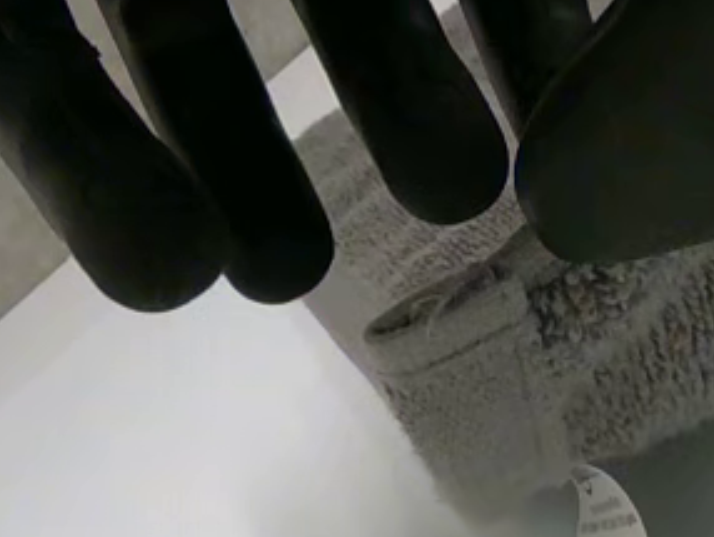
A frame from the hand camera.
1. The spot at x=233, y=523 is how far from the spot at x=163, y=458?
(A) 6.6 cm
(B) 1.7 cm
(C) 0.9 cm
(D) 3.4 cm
A
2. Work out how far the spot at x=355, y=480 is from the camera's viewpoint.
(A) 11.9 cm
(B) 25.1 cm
B
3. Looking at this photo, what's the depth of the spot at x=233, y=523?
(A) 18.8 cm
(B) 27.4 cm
B
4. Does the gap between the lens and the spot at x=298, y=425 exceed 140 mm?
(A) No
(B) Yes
B
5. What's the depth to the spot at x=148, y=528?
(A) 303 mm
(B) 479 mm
A
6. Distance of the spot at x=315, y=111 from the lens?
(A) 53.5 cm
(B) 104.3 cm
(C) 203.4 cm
A
